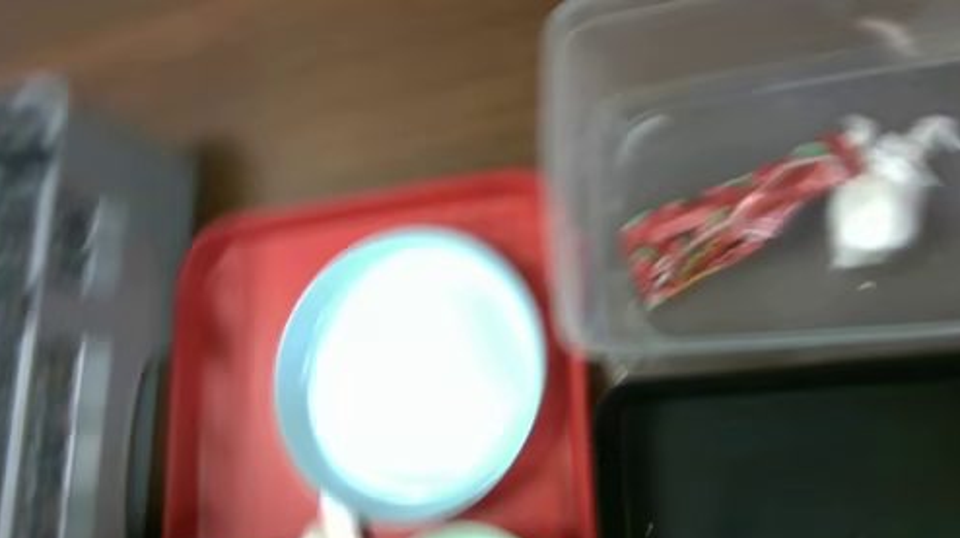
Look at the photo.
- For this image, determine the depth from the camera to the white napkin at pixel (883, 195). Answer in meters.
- About 0.323 meters from the camera.
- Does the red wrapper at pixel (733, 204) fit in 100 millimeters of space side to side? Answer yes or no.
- yes
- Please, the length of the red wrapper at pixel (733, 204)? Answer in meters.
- My estimate is 0.139 meters.
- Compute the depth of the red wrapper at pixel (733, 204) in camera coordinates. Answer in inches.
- Its depth is about 14.0 inches.
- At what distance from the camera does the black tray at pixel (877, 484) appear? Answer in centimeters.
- I'd estimate 33.7 centimeters.
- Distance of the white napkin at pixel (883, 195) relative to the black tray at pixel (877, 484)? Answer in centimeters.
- It's about 15.3 centimeters.
